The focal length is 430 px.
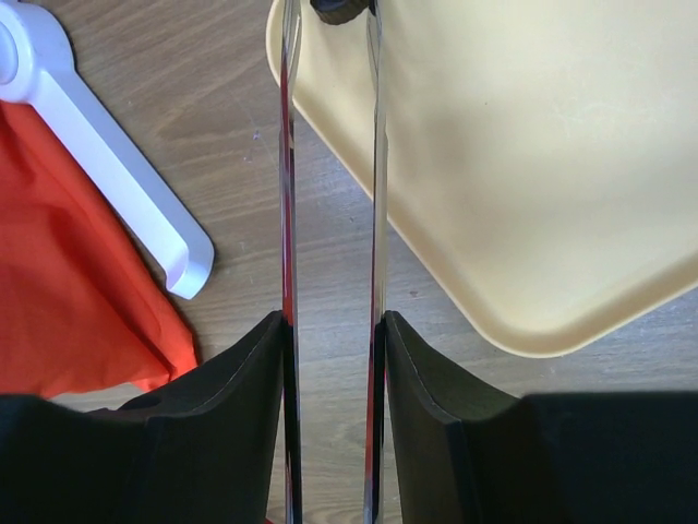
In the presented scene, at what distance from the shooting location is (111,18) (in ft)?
0.831

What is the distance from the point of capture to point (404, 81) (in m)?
0.205

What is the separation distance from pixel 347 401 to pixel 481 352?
9.1 cm

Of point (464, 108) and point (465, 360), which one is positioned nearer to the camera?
point (464, 108)

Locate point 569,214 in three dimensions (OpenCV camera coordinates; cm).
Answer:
(10.0, -2.3, 19.5)

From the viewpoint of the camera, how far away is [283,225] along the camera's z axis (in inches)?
9.75

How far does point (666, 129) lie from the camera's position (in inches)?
6.85

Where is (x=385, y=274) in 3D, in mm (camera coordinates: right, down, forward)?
(18, 6, 234)

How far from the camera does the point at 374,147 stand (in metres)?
0.219

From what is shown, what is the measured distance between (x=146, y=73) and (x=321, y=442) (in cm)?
25.7

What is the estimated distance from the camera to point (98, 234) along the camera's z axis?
0.287m

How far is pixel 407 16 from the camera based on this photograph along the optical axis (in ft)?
0.645

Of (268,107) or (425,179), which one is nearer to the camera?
(425,179)

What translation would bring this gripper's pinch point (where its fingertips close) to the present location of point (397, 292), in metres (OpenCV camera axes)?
(0.031, -0.004, 0.088)

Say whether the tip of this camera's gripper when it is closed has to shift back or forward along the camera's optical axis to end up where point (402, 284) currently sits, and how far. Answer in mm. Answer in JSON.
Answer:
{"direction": "forward", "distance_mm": 86}

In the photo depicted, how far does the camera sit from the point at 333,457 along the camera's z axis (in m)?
0.284

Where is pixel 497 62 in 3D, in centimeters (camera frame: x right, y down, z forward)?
(6.5, -9.0, 18.9)

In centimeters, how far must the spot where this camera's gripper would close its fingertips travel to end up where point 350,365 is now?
11.9

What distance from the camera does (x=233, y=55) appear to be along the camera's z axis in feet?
0.765

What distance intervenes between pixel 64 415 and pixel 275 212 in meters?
0.216

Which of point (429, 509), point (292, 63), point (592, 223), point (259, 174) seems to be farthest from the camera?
point (259, 174)

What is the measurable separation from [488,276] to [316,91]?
0.129 meters

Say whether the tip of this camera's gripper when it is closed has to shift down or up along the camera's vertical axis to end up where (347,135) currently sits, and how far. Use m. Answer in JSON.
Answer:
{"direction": "up", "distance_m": 0.086}

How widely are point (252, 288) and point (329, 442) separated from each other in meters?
0.114

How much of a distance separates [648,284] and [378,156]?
138 millimetres

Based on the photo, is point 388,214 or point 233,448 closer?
point 233,448

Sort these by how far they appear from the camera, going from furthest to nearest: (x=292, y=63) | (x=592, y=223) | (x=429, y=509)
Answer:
1. (x=292, y=63)
2. (x=592, y=223)
3. (x=429, y=509)
